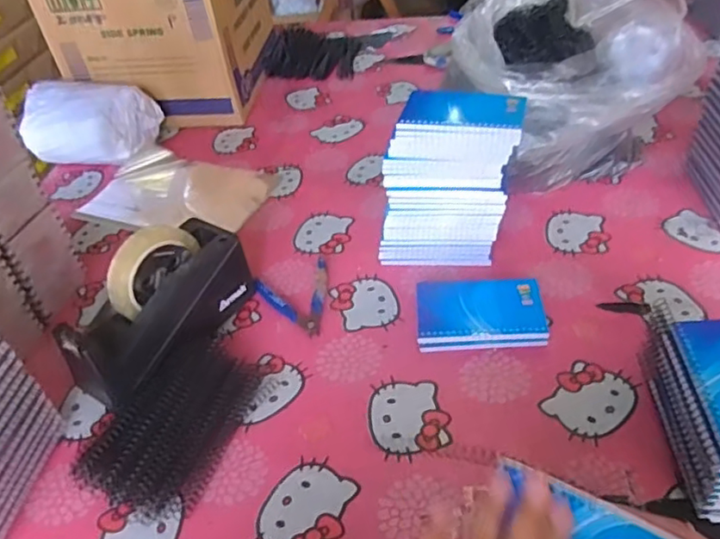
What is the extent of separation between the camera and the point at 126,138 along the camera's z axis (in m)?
0.924

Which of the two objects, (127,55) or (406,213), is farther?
(127,55)

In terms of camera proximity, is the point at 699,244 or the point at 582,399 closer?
the point at 582,399

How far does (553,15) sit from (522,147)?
0.196m

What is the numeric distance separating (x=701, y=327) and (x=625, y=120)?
0.338m

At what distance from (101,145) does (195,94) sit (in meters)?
0.174

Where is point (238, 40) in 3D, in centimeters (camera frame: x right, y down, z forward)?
(-20.5, -38.6, 101.1)

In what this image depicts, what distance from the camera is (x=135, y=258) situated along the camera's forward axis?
603 millimetres

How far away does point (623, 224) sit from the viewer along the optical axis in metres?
0.739

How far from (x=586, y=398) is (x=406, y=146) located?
317mm

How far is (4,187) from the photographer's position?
2.106ft

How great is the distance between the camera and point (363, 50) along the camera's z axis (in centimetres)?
121.3

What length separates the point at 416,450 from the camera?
0.540 metres

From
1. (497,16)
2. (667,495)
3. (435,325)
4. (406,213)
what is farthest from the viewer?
(497,16)

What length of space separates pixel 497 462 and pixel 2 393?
41.7cm

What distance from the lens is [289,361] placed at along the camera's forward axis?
0.631m

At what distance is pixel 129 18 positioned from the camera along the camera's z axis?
3.056 feet

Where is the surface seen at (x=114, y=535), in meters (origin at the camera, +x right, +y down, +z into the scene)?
(-0.209, 0.226, 0.511)

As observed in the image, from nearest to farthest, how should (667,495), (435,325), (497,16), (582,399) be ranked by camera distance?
1. (667,495)
2. (582,399)
3. (435,325)
4. (497,16)

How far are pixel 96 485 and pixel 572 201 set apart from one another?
0.638 metres

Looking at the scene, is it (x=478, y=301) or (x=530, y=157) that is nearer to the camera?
(x=478, y=301)

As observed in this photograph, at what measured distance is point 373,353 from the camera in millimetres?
627

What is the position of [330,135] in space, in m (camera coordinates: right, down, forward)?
(-0.048, -0.219, 0.978)
